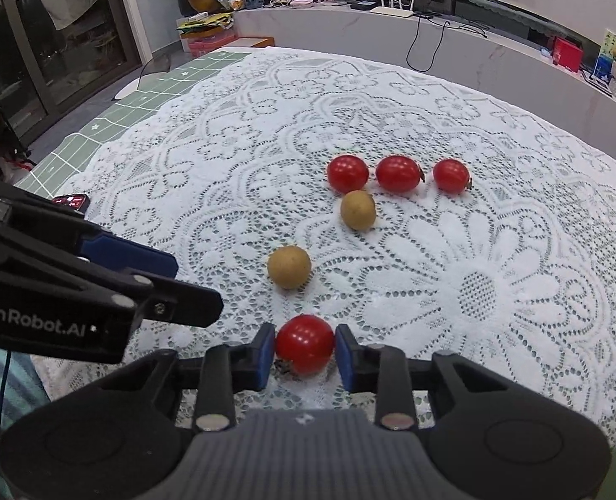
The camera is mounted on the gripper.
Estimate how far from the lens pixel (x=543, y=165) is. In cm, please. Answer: ~26.4 centimeters.
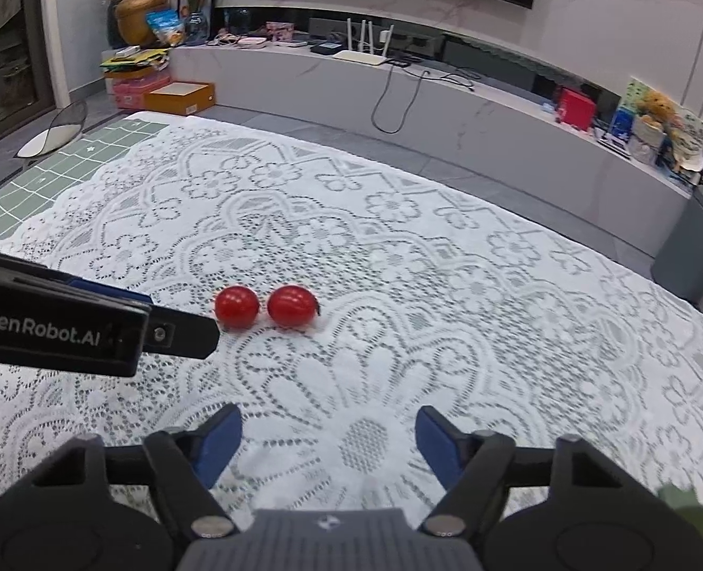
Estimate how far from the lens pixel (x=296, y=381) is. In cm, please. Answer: ~25.6 centimeters.
